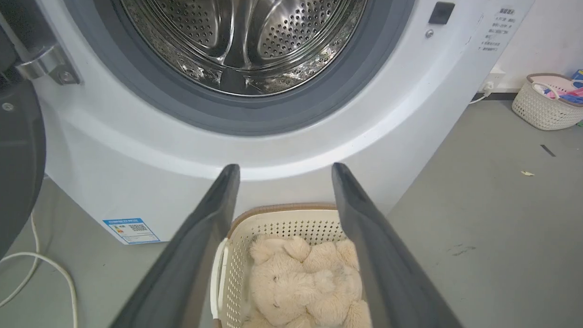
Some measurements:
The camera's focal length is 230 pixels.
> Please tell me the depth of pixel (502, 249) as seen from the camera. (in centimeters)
57.7 centimeters.
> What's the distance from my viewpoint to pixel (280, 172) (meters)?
0.394 meters.
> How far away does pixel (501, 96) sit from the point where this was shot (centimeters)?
103.7 centimeters.
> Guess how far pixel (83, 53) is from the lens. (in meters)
0.249 meters.
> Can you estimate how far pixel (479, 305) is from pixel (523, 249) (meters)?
0.239 meters.
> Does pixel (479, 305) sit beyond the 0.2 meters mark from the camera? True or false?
True.
